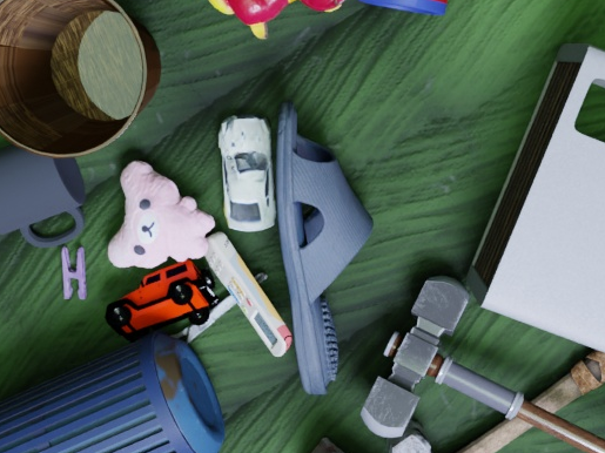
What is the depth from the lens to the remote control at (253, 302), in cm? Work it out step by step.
Edges: (208, 236), (287, 351)
Physical size across the line of sight ≈ 12.5 cm
Size in pixels = sqrt((287 - 208)^2 + (351 - 236)^2) = 140 px
Focal length ≈ 1080 px
Distance from the camera = focal length * physical size / size in pixels = 1080 * 12.5 / 140 = 96.4 cm
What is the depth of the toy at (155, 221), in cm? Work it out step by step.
Edges: (142, 160), (142, 268)
Physical size across the line of sight ≈ 9.6 cm
Size in pixels = 268 - 160 = 108 px
Distance from the camera = focal length * physical size / size in pixels = 1080 * 9.6 / 108 = 96.0 cm
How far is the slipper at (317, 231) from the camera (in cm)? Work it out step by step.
Edges: (293, 106), (314, 395)
Physical size across the line of sight ≈ 25.4 cm
Size in pixels = sqrt((314 - 293)^2 + (395 - 106)^2) = 290 px
Distance from the camera = focal length * physical size / size in pixels = 1080 * 25.4 / 290 = 94.6 cm
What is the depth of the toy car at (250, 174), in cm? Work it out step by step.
Edges: (243, 116), (250, 232)
Physical size across the line of sight ≈ 10.4 cm
Size in pixels = sqrt((250 - 243)^2 + (232 - 116)^2) = 116 px
Distance from the camera = focal length * physical size / size in pixels = 1080 * 10.4 / 116 = 96.8 cm
